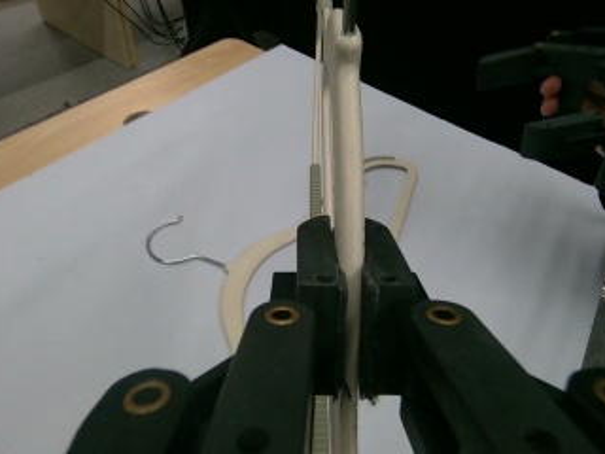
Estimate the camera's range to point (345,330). 88 millimeters.
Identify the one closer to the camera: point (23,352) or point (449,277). Point (23,352).
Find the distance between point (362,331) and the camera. 87 millimeters.
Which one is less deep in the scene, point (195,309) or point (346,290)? Point (346,290).
